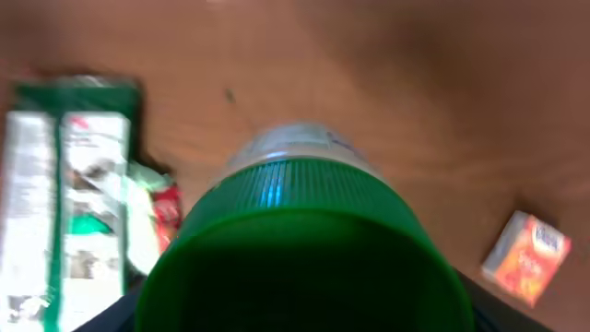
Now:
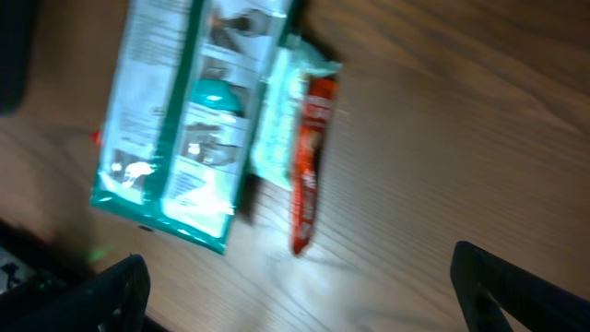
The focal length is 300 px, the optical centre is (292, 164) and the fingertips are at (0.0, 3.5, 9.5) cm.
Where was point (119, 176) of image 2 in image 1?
[16, 319]
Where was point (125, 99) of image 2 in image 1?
[12, 251]
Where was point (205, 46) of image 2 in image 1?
[69, 192]
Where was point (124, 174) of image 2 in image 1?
[21, 315]
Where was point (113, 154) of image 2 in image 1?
[8, 301]
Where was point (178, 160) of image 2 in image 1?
[69, 284]
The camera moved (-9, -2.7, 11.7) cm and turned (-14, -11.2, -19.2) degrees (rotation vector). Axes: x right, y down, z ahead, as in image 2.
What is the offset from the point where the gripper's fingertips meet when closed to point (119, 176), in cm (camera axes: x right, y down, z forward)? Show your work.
Same point in image 1: (16, 319)
Lens distortion: small
Without the rotation = (16, 319) rotated by (14, 11.2, 19.2) degrees = (102, 152)
Disparity in y = 152 - 176 = -24 px
Pixels from centre = 152 - 164 = -12 px
Depth = (focal length * move down - pixels from centre * move ahead) / disparity = (300 * (-2.7) - (-12) * 11.7) / (-24) = (-810 - (-140.4)) / (-24) = -669.6 / (-24) = 27.9 cm
Right of the camera = (x - centre x) * depth / focal length = (119 - 292) * 27.9 / 300 = -16.1 cm
Down from the camera = (y - centre y) * depth / focal length = (176 - 164) * 27.9 / 300 = 1.1 cm
Offset = (right, down, depth) - fingertips = (-16.1, 1.1, 27.9) - (0.0, 3.5, 9.5) = (-16.1, -2.4, 18.4) cm
Would the fingertips close on that exact spot? no
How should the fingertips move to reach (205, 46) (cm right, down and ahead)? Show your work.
Same point in image 1: (69, 192)
Lens distortion: small
Without the rotation = (69, 192) rotated by (14, 11.2, 19.2) degrees = (158, 60)
Disparity in x = 158 - 205 = -47 px
Pixels from centre = 158 - 292 = -134 px
Depth = (focal length * move right - pixels from centre * move ahead) / disparity = (300 * (-9) - (-134) * 11.7) / (-47) = (-2700 - (-1567.8)) / (-47) = -1132.2 / (-47) = 24.1 cm
Right of the camera = (x - centre x) * depth / focal length = (205 - 292) * 24.1 / 300 = -7.0 cm
Down from the camera = (y - centre y) * depth / focal length = (46 - 164) * 24.1 / 300 = -9.5 cm
Offset = (right, down, depth) - fingertips = (-7.0, -9.5, 24.1) - (0.0, 3.5, 9.5) = (-7.0, -13.0, 14.6) cm
Would the fingertips close on that exact spot? no
